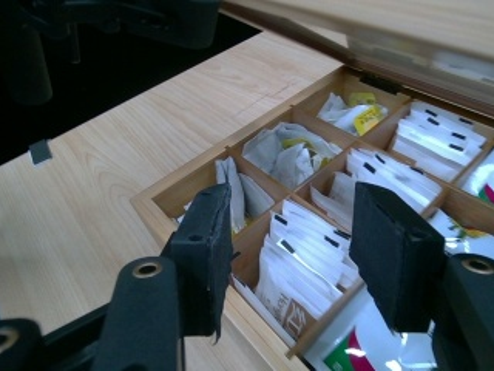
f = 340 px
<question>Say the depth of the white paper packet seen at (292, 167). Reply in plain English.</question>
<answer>The camera sees the white paper packet seen at (292, 167) at a depth of 9.5 inches.</answer>
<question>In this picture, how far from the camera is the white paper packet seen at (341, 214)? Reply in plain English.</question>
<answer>The white paper packet seen at (341, 214) lies at roughly 8.3 inches from the camera.</answer>
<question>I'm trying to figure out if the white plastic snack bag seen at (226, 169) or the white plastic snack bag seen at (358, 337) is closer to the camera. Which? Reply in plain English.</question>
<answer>Of the white plastic snack bag seen at (226, 169) and the white plastic snack bag seen at (358, 337), the lower depth value goes to the white plastic snack bag seen at (358, 337).</answer>
